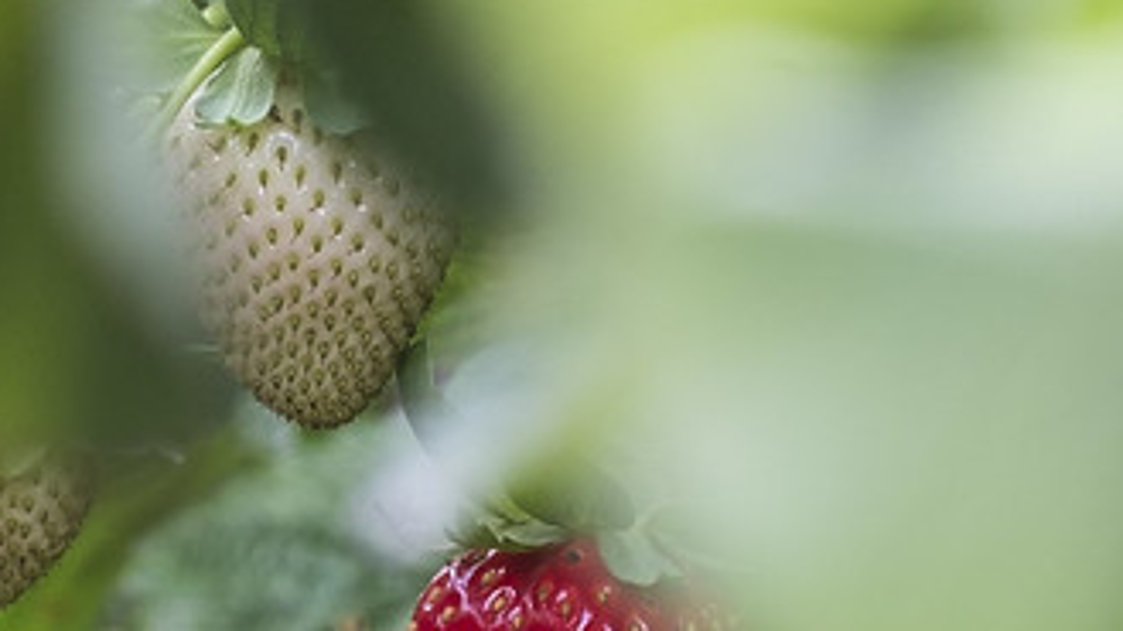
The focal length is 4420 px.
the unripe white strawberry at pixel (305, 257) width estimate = 2.7 cm.
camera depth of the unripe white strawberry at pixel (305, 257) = 38.8 cm.
